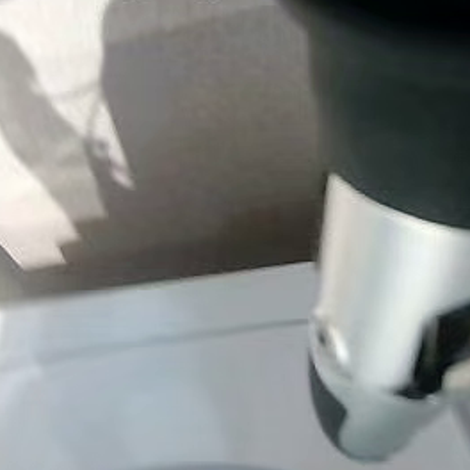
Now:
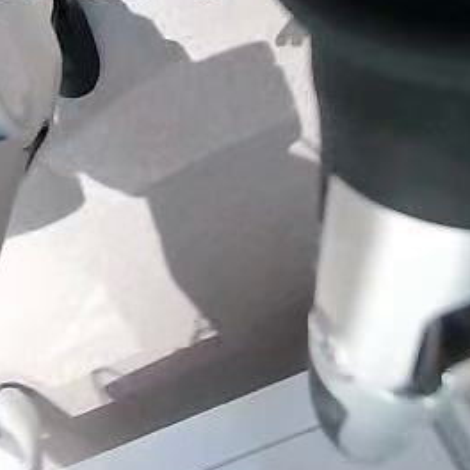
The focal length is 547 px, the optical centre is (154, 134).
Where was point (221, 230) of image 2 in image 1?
[223, 99]
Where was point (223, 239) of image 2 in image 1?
[222, 110]
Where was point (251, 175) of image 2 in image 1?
[273, 43]
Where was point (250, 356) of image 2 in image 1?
[218, 242]
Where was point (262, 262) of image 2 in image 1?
[258, 145]
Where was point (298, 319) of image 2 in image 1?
[280, 214]
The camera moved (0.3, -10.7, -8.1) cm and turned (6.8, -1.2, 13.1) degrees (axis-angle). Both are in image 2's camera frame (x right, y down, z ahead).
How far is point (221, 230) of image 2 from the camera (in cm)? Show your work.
In image 1: (223, 99)
Lens distortion: small
Corrected for the turn = (223, 99) rotated by (-6.8, 1.2, -13.1) degrees = (232, 147)
Disparity in y = 147 - 230 = -83 px
Pixels from centre = 147 - 134 = 13 px
Depth = (focal length * move down - pixels from centre * move ahead) / disparity = (547 * (-10.7) - 13 * (-8.1)) / (-83) = (-5852.9 - (-105.3)) / (-83) = -5747.6 / (-83) = 69.2 cm
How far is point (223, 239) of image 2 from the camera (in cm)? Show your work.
In image 1: (222, 110)
Lens distortion: small
Corrected for the turn = (222, 110) rotated by (-6.8, 1.2, -13.1) degrees = (234, 158)
Disparity in y = 158 - 239 = -81 px
Pixels from centre = 158 - 134 = 24 px
Depth = (focal length * move down - pixels from centre * move ahead) / disparity = (547 * (-10.7) - 24 * (-8.1)) / (-81) = (-5852.9 - (-194.4)) / (-81) = -5658.5 / (-81) = 69.9 cm
